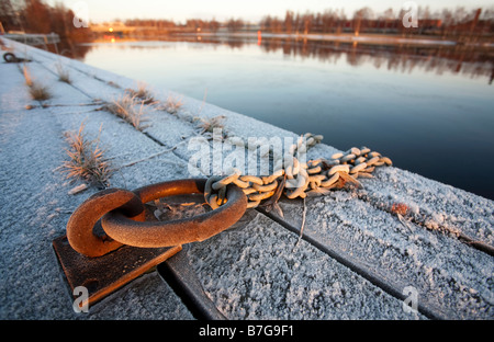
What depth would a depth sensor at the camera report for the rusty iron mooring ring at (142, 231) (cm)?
Approx. 32.6 cm

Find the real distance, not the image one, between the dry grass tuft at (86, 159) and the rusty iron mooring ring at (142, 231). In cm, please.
Approx. 36.4 cm

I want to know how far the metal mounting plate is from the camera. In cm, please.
Approx. 36.7 cm

